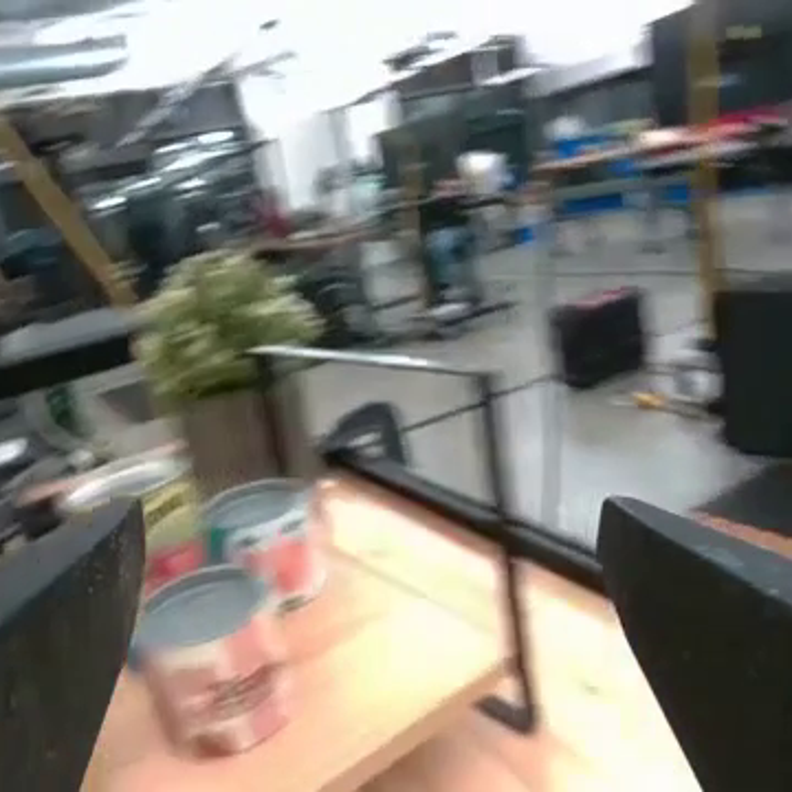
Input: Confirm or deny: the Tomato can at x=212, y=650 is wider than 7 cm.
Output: No
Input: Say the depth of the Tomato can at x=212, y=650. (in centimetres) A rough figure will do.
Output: The Tomato can at x=212, y=650 sits 29 cm from the camera.
